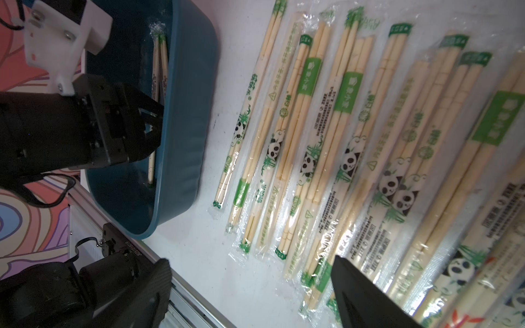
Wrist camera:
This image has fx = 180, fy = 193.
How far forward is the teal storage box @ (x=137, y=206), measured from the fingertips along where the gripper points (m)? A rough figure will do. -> 0.13m.
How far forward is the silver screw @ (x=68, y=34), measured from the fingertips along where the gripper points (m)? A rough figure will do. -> 0.11m.
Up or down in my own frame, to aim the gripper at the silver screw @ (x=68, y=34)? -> Up.
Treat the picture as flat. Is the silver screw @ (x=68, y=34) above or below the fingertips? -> Above.
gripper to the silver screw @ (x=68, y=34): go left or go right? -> Left.
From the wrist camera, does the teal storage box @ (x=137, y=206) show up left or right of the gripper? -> Left.
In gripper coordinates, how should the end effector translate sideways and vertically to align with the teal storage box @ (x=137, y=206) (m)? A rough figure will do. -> 0.16m left / 0.07m down.
